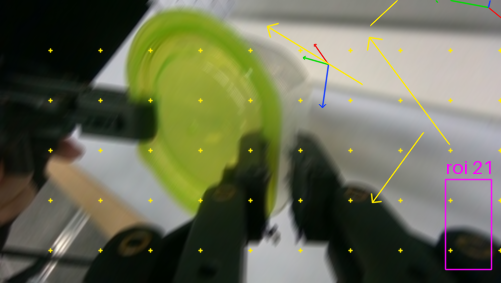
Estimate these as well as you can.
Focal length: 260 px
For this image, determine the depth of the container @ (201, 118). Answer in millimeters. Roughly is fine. 135 mm
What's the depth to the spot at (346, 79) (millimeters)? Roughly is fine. 267 mm
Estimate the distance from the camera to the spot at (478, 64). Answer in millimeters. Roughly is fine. 222 mm
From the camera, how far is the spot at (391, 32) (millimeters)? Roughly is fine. 269 mm
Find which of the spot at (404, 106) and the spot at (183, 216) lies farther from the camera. the spot at (183, 216)
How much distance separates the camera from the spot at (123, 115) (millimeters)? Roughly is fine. 143 mm
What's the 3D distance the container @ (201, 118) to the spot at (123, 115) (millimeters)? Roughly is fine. 46 mm
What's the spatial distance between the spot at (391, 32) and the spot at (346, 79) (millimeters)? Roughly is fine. 70 mm
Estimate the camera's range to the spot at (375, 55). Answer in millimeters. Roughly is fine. 265 mm
